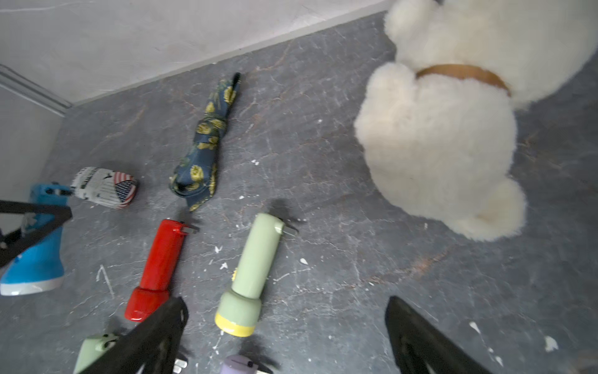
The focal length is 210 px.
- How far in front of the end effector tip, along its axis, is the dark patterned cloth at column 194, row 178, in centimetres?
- 21.0 centimetres.
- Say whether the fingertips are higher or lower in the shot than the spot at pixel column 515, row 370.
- Higher.
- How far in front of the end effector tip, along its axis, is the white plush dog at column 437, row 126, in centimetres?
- 8.2 centimetres.
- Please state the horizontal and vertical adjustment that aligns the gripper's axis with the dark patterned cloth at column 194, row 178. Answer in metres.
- Left: 0.136 metres; down: 0.035 metres.
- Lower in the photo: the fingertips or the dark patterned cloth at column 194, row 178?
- The fingertips.
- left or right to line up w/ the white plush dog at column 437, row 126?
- Right.
